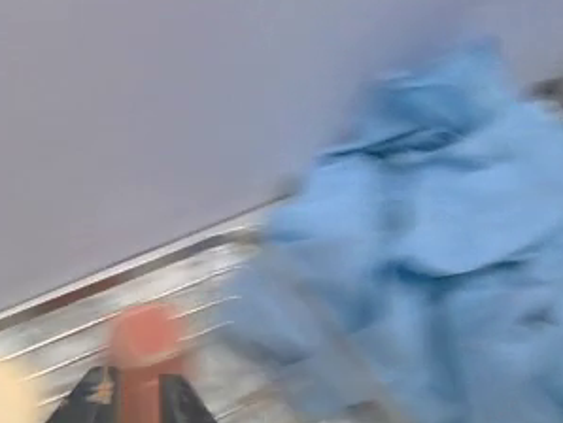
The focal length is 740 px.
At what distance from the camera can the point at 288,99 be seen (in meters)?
0.610

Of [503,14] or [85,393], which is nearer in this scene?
[85,393]

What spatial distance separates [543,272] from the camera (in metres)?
0.602

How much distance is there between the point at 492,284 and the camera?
59.5 centimetres

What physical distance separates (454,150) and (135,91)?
0.994ft

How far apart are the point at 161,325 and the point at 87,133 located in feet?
0.491

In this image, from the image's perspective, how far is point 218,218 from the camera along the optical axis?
656mm

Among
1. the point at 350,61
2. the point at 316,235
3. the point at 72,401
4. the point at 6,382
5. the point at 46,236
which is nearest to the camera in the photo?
the point at 72,401

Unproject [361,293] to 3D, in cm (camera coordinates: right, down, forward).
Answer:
(5.4, 5.8, 53.0)

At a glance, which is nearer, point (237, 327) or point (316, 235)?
point (237, 327)

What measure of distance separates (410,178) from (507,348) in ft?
0.614

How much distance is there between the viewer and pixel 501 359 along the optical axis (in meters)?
0.523

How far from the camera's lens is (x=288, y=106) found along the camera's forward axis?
2.020 ft

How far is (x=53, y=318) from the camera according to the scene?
1.757 feet

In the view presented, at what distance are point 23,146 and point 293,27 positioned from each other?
21.2cm

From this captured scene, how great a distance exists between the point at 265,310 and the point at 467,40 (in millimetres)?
335

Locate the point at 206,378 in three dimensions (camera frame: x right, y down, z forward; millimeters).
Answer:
(-54, 121, 531)

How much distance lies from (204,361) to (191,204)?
0.142m

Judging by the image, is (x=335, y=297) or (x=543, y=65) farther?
(x=543, y=65)

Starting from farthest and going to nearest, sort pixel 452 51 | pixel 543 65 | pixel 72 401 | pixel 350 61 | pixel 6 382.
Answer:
pixel 543 65
pixel 452 51
pixel 350 61
pixel 6 382
pixel 72 401

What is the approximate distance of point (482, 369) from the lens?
0.524 metres

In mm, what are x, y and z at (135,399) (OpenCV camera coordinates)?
(-83, 108, 413)

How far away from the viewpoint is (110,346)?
0.415 metres
